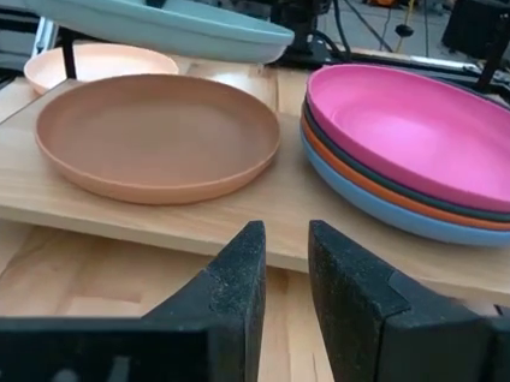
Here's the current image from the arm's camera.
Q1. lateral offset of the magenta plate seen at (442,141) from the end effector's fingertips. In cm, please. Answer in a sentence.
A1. The lateral move that lines the hand up with the magenta plate seen at (442,141) is 14.8 centimeters to the right.

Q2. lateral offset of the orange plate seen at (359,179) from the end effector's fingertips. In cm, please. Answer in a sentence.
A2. The lateral move that lines the hand up with the orange plate seen at (359,179) is 5.1 centimeters to the right.

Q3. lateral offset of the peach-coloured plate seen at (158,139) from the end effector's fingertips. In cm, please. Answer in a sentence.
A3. The lateral move that lines the hand up with the peach-coloured plate seen at (158,139) is 8.8 centimeters to the left.

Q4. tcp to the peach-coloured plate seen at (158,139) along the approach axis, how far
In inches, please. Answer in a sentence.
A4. Depth-wise, along the approach, the peach-coloured plate seen at (158,139) lies in front of the fingers by 8.2 inches.

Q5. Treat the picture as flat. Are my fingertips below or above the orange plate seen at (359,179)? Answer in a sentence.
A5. In the picture, the fingertips are below the orange plate seen at (359,179).

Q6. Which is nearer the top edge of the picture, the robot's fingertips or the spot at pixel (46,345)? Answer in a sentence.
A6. The robot's fingertips are nearer the top of the picture than the spot at pixel (46,345).

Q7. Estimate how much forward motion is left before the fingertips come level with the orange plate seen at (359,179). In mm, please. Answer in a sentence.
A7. The approach depth from the fingertips to the orange plate seen at (359,179) is about 118 millimeters.

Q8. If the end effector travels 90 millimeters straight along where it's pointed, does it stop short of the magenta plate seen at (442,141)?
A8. yes

